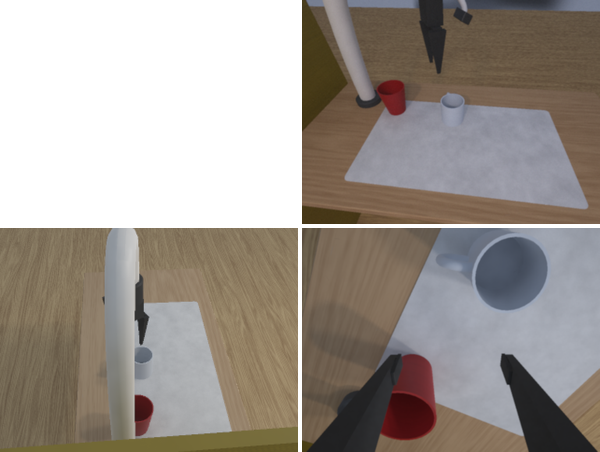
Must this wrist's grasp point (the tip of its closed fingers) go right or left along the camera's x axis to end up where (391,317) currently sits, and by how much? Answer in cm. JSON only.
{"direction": "left", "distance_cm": 8.6}

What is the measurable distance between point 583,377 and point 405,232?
0.35 m

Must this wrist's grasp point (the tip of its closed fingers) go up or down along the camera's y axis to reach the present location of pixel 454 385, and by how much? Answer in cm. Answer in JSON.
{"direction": "down", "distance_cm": 6.6}

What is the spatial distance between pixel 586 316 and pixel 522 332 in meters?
0.09

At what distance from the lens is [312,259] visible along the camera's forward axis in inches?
35.85

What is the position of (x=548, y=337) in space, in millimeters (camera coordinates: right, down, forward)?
(147, -3, 324)

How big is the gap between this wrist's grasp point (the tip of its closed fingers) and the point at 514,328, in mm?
205

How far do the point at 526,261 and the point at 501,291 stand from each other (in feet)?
0.15

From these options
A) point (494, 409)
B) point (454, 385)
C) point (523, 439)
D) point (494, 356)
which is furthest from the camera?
point (523, 439)

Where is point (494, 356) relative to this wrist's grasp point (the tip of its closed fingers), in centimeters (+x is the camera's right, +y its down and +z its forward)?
(6.9, 1.4, 20.3)

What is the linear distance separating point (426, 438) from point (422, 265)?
33.8 cm

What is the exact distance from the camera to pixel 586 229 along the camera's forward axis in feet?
0.83

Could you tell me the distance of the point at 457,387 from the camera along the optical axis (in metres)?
0.37

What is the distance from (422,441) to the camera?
0.44m

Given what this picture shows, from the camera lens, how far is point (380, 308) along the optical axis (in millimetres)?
302

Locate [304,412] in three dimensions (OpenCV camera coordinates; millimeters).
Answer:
(-274, 134, 399)

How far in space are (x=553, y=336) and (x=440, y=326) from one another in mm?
170

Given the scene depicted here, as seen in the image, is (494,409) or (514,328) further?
(494,409)

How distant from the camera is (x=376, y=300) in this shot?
29.6cm

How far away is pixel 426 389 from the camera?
0.887ft

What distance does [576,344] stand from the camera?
33.0 cm

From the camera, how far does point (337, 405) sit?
0.39 meters

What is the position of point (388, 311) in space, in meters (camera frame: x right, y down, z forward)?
(-0.088, -0.041, 0.303)

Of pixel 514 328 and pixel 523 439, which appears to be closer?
pixel 514 328

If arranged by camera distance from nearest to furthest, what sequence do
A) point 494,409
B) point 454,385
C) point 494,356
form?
point 494,356
point 454,385
point 494,409

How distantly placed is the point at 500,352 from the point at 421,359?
124 millimetres
